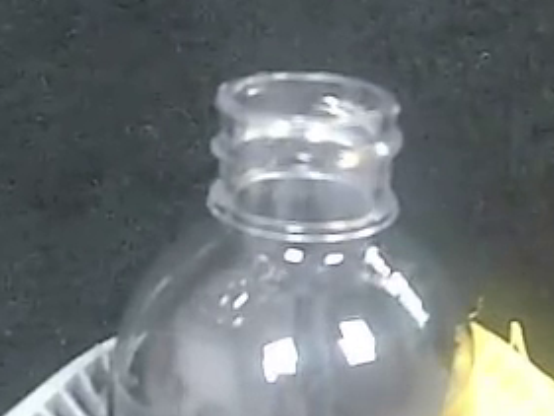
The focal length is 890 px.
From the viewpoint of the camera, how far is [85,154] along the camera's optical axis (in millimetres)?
198

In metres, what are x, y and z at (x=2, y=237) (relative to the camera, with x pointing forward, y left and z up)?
(0.187, 0.057, -0.006)

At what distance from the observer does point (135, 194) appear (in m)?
0.198

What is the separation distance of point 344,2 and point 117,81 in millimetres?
58

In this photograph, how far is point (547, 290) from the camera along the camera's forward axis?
21.5cm

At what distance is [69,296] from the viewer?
188mm

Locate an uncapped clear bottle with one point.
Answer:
(298, 342)

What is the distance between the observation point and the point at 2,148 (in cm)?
19.0

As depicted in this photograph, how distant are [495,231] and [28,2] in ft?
0.387

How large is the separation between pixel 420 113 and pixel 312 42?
3.1 centimetres

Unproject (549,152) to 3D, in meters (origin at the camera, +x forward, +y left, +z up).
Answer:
(0.223, -0.068, 0.014)

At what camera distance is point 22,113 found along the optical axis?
191 mm

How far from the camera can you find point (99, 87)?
196mm

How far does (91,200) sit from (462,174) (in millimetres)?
86

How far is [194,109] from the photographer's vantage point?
204 mm
